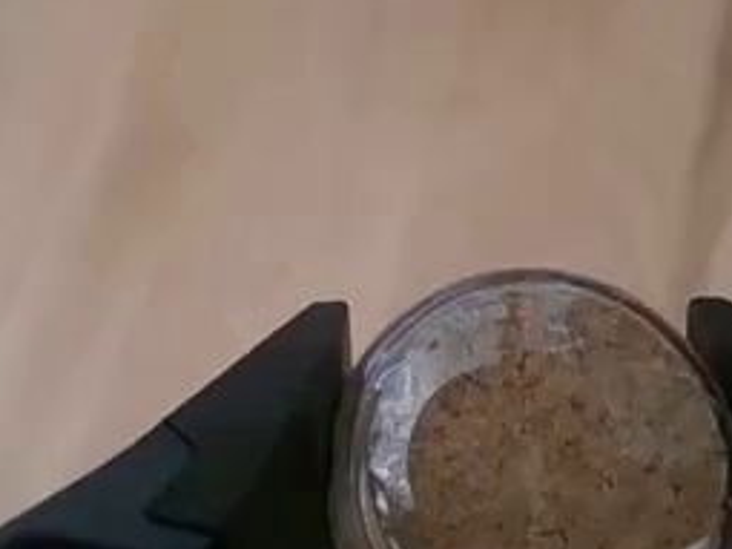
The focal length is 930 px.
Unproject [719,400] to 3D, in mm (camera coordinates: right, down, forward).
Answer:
(32, 11, 84)

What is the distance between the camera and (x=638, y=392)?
0.265 ft

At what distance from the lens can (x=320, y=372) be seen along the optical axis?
8.7 cm

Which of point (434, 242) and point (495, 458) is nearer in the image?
point (495, 458)

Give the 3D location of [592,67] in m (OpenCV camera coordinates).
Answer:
(0.043, -0.039, 0.170)

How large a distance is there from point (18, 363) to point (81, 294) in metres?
0.017

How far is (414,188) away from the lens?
0.171 meters

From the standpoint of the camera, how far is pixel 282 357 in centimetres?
8.9

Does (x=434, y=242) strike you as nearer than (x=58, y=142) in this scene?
Yes

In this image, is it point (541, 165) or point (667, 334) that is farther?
point (541, 165)

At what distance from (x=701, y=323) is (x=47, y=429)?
12.4 cm

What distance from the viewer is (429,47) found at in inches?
7.01

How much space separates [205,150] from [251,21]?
0.095 ft

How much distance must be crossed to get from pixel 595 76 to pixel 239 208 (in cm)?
7.1

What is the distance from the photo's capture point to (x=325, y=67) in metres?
0.182

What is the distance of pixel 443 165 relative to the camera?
0.171 metres

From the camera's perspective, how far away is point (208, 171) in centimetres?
18.1
